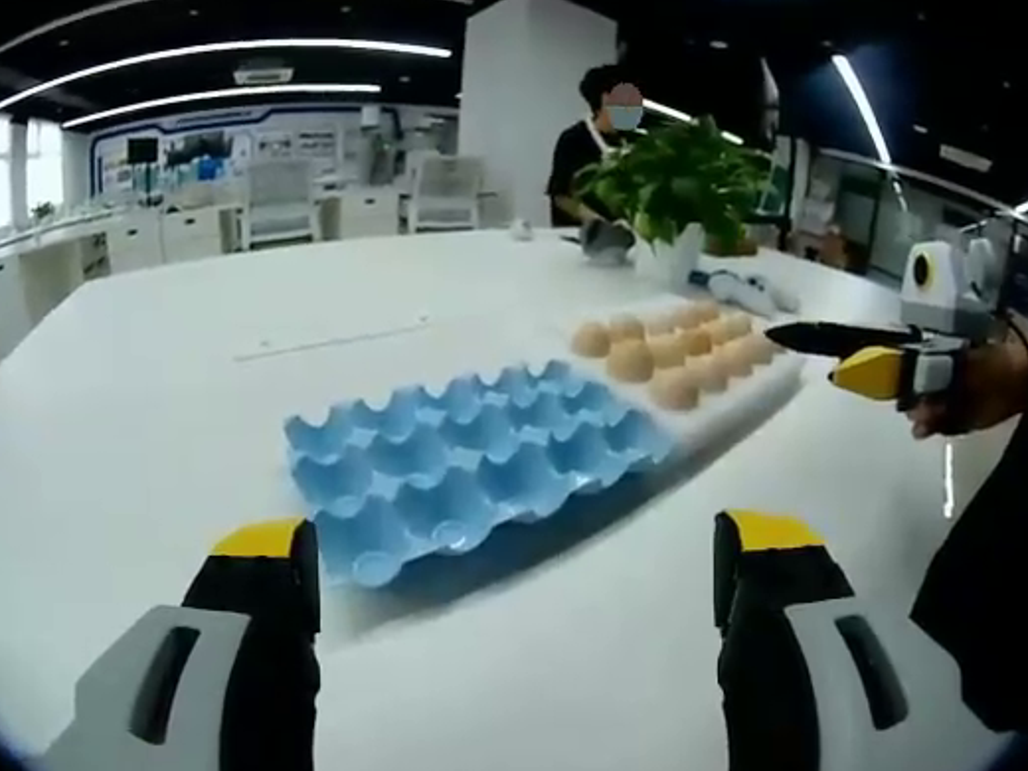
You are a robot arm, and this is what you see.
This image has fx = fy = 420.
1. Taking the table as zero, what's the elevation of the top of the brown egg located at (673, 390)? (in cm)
5.0 cm.
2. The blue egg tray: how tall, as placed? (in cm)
4.0 cm.
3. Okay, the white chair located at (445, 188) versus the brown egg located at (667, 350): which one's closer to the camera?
The brown egg.
